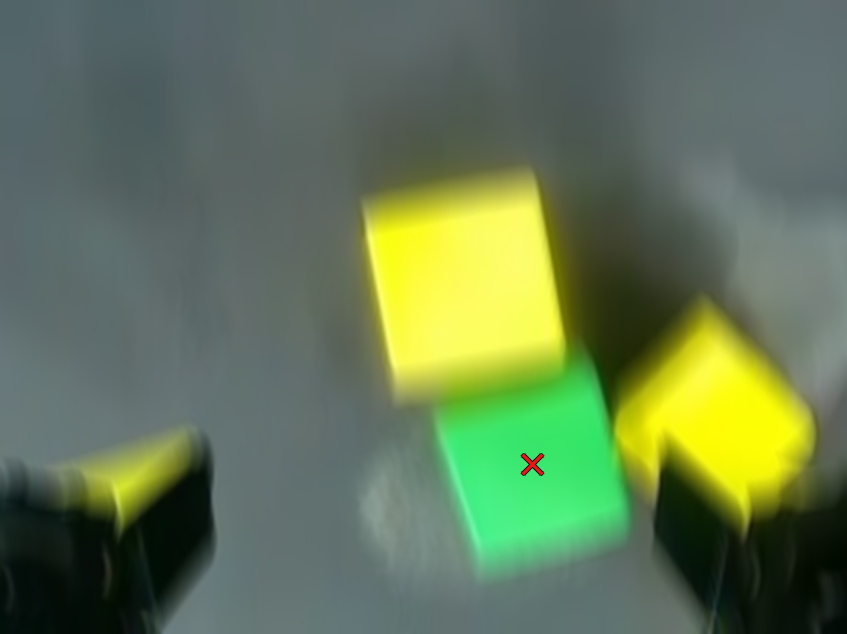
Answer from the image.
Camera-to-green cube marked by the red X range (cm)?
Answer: 9.8 cm
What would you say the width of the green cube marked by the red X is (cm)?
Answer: 2.8 cm
